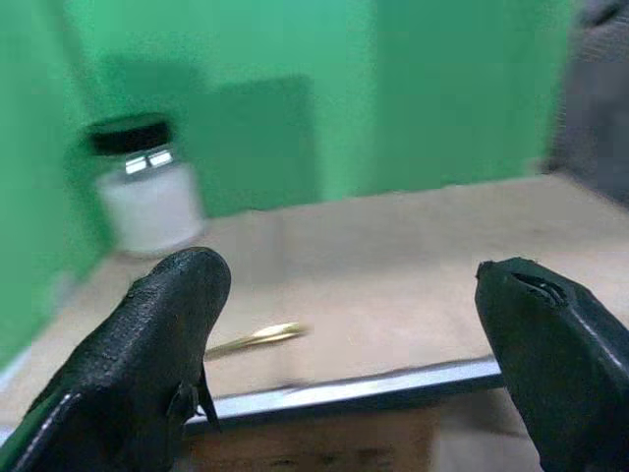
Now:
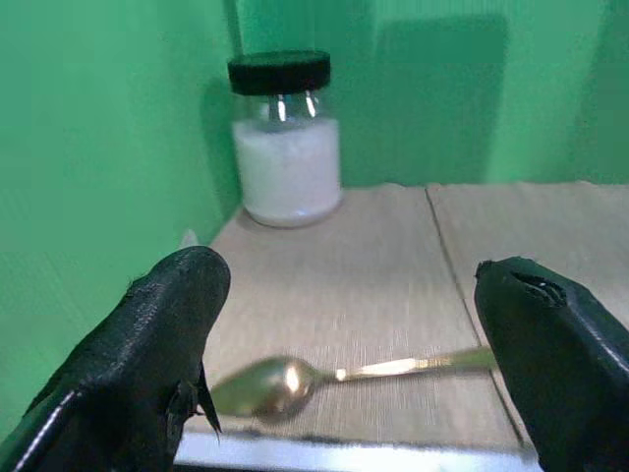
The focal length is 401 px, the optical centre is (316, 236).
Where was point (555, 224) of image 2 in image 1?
[366, 228]
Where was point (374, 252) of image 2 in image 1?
hidden
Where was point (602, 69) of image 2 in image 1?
[386, 109]
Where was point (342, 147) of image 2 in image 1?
[201, 185]
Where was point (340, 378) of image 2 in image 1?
hidden
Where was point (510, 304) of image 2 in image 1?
on the gripper
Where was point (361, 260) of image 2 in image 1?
hidden
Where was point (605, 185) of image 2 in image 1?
[412, 192]
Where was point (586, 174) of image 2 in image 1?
[397, 186]
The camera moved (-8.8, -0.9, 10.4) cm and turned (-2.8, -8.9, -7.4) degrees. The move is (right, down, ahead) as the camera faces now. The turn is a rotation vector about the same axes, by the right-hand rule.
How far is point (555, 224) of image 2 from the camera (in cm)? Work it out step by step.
Match in image 1: (366, 228)
Lens distortion: small
Corrected for the turn = (366, 228) rotated by (2.8, 8.9, 7.4) degrees = (433, 219)
Shift in x = 433 - 555 = -122 px
Pixels from centre = 433 - 316 = 117 px
Depth = (focal length × move right - pixels from centre × move ahead) / shift = (401 × (-8.8) - 117 × 10.4) / (-122) = (-3528.8 - 1216.8) / (-122) = -4745.6 / (-122) = 38.9 cm
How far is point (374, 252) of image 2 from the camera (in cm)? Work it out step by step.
Match in image 1: hidden, so can't triangulate
Depth ≈ 35.5 cm
